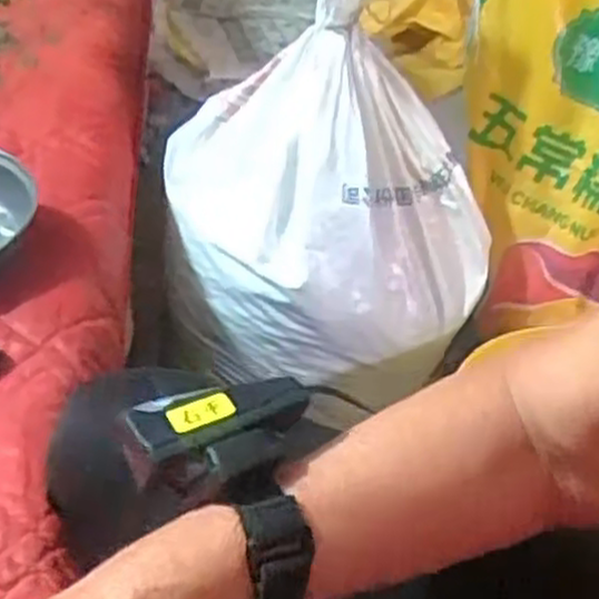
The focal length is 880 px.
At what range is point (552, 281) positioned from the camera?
91.5 cm

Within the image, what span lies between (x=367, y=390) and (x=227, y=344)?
0.477ft

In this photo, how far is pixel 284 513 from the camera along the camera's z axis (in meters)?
0.32

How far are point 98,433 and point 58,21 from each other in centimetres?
72.0

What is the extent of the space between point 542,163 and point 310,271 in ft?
0.97

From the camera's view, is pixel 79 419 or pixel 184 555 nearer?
pixel 184 555

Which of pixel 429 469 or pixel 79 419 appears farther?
pixel 79 419

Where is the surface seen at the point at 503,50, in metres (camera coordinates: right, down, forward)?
(0.207, -0.252, 0.889)

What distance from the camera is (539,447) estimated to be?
1.184 feet

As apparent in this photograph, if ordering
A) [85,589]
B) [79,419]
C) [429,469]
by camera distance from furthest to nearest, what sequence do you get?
1. [79,419]
2. [429,469]
3. [85,589]

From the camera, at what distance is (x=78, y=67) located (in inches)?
35.66

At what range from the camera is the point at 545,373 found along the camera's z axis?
0.36 metres

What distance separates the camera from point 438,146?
2.776 ft

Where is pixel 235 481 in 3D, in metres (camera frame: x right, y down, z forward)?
(-0.023, 0.066, 0.324)

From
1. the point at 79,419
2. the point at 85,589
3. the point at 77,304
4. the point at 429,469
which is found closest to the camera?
the point at 85,589

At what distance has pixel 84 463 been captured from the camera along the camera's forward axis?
0.45m

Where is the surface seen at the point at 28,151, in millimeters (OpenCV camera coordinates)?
(-238, -130, 783)

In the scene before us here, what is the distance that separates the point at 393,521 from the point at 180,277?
1.811ft

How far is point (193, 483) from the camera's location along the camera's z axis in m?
0.33

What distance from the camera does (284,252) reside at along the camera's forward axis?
0.77 metres

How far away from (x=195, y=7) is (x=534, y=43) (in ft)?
4.73

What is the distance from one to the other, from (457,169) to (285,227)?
0.18 meters

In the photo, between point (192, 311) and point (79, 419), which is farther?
point (192, 311)
